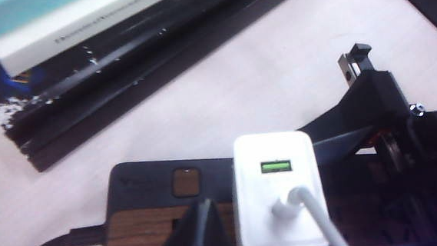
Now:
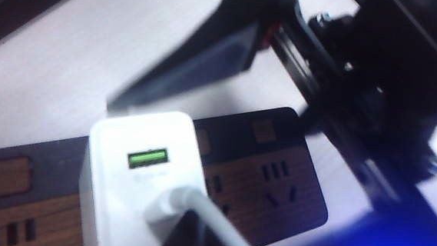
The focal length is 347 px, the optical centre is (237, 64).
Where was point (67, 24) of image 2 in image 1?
[216, 68]
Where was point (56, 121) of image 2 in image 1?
[208, 144]
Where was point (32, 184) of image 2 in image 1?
[201, 190]
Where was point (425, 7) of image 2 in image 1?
moved
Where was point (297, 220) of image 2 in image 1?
out of view
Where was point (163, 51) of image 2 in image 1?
[287, 93]
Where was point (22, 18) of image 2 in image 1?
[188, 63]
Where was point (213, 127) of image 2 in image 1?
[334, 164]
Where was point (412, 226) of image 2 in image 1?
out of view
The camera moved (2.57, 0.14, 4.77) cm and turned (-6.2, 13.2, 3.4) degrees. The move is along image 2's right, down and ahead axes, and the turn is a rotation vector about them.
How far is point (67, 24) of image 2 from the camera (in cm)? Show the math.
Same point in image 1: (216, 68)
Lens distortion: small
Corrected for the turn = (216, 68) rotated by (6.2, -13.2, -3.4) degrees = (132, 33)
Disparity in x = 132 - 67 = 65 px
Pixels from centre = 132 - 237 = -105 px
Depth = (focal length * move right - pixels from centre * move ahead) / disparity = (347 * 2.57 - (-105) * 4.77) / 65 = (891.79 - (-500.85)) / 65 = 1392.64 / 65 = 21.4 cm
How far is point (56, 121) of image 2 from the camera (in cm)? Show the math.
Same point in image 1: (208, 144)
Lens distortion: small
Corrected for the turn = (208, 144) rotated by (6.2, -13.2, -3.4) degrees = (130, 112)
Disparity in x = 130 - 56 = 74 px
Pixels from centre = 130 - 237 = -107 px
Depth = (focal length * move right - pixels from centre * move ahead) / disparity = (347 * 2.57 - (-107) * 4.77) / 74 = (891.79 - (-510.39)) / 74 = 1402.18 / 74 = 18.9 cm
